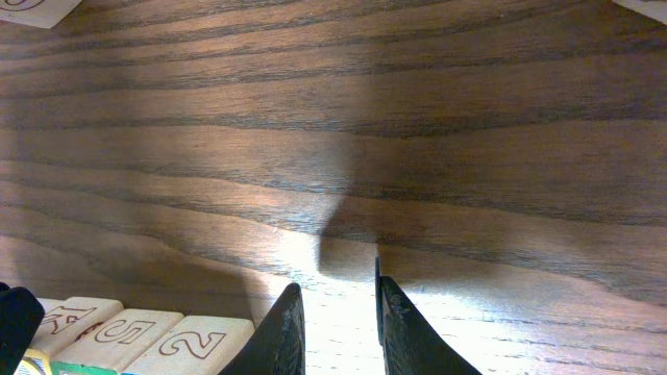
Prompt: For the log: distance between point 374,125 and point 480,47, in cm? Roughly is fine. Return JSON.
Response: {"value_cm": 3}

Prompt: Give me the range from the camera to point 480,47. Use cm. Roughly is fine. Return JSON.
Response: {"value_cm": 8}

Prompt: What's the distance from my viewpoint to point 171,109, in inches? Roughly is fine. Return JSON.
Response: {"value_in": 4}

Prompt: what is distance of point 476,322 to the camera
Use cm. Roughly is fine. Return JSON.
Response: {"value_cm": 10}

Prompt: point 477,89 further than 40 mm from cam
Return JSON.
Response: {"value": true}

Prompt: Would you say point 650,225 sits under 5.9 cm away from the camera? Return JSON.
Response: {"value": false}

